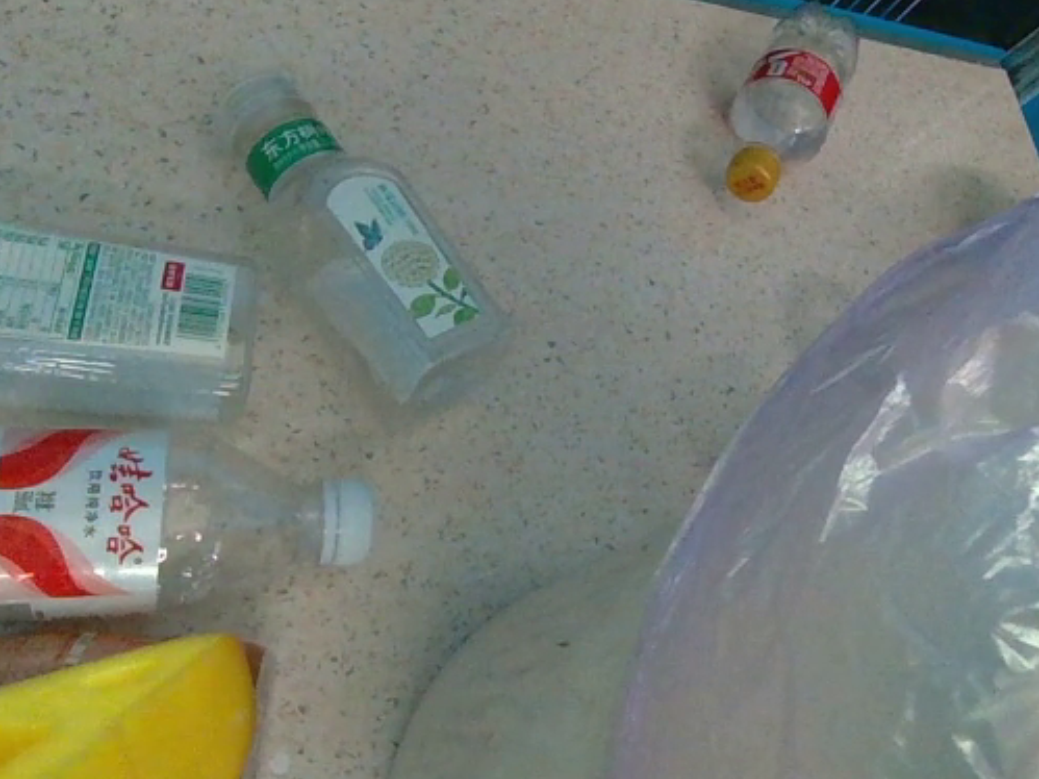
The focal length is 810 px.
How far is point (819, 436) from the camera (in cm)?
9.1
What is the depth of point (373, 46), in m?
0.426
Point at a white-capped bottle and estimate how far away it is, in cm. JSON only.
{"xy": [46, 523], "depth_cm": 24.1}
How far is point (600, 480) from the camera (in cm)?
40.0
